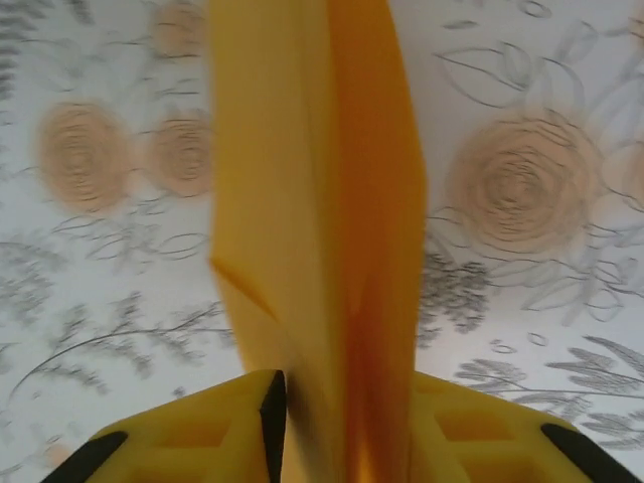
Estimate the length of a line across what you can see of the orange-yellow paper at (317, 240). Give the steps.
Real size ≈ 6.9 cm
Opposite edges: (213, 242), (420, 240)
Apparent size = sqrt((420 - 213)^2 + (242 - 240)^2) = 207 px
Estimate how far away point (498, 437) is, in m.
0.06
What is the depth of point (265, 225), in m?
0.12
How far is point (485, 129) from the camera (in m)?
0.11
